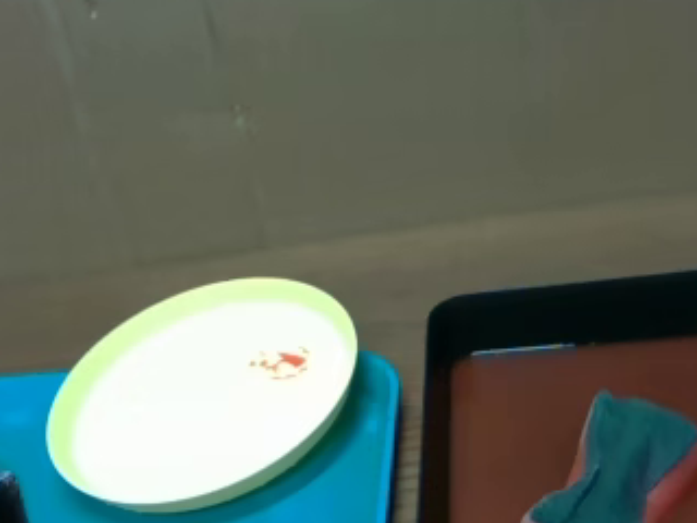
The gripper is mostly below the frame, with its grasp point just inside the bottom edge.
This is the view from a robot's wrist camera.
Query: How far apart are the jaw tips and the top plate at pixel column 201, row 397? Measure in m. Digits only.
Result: 0.36
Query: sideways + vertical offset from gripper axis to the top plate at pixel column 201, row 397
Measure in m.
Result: left by 0.10; down by 0.19
